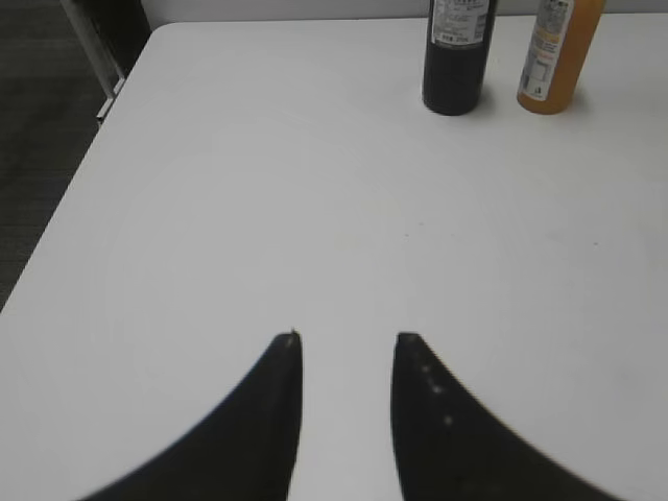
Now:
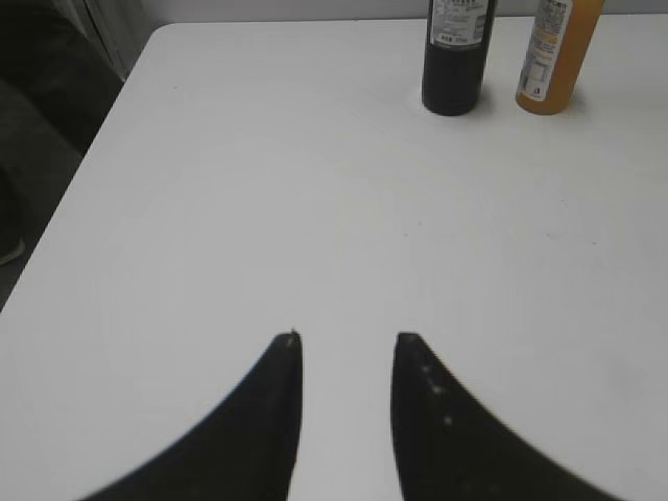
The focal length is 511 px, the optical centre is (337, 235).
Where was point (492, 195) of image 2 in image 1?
[493, 195]
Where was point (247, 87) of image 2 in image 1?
[248, 86]
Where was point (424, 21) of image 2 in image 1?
[425, 20]
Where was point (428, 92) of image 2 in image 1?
[429, 91]
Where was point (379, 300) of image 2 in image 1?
[380, 300]
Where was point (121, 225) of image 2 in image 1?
[121, 225]
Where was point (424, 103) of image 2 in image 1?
[425, 103]
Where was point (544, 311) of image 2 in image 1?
[545, 311]
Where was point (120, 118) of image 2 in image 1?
[120, 117]
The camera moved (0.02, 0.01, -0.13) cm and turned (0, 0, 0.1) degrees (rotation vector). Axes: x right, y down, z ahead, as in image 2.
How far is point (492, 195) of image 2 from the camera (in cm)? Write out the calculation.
In image 1: (493, 195)
Lens distortion: small
With the camera's turn undone = (493, 195) rotated by (0, 0, -0.1) degrees = (493, 195)
Parallax in x = 493 - 492 = 1 px, too small to triangulate
Estimated depth ≈ 45.5 cm
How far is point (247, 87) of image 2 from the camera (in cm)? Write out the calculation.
In image 1: (248, 86)
Lens distortion: small
With the camera's turn undone = (248, 86) rotated by (0, 0, -0.1) degrees = (248, 86)
Parallax in x = 248 - 247 = 1 px, too small to triangulate
Estimated depth ≈ 58.6 cm
